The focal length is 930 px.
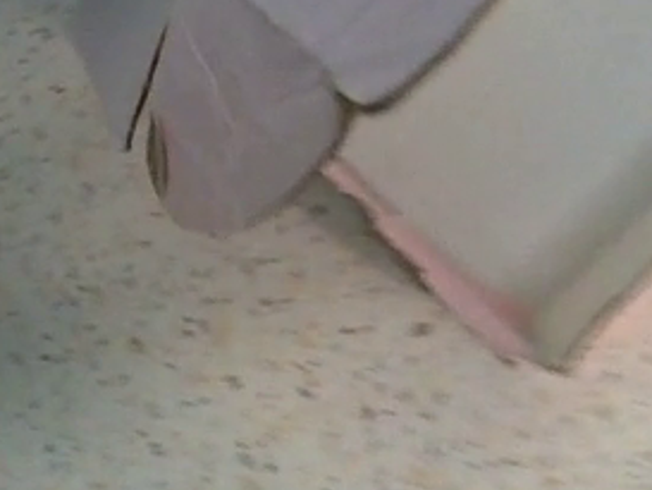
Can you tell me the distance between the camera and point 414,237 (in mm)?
224

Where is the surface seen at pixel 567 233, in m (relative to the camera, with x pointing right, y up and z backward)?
(0.056, 0.003, -0.221)

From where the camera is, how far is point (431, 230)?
22.3 cm

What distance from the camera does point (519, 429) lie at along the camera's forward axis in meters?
0.220

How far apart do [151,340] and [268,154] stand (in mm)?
155

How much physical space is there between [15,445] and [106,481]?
24 millimetres

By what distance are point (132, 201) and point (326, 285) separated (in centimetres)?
5.2

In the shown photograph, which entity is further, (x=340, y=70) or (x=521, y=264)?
(x=521, y=264)

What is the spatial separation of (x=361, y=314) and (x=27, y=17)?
0.114 meters

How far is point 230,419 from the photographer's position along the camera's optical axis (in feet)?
0.740

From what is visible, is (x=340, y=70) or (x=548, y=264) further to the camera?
(x=548, y=264)

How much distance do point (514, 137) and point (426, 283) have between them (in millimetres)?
41

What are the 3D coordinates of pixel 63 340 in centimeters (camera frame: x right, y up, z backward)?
(-6.4, -2.3, -22.9)

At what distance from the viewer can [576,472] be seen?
0.219 metres

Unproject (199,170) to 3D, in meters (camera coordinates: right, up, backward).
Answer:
(-0.012, 0.007, -0.087)

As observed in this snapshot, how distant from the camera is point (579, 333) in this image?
0.220m

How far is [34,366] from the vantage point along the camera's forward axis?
0.753 feet

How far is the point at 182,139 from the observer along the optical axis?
3.43 inches

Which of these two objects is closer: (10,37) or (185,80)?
(185,80)

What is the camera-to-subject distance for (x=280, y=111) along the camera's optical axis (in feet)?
0.258

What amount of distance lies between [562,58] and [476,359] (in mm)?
74
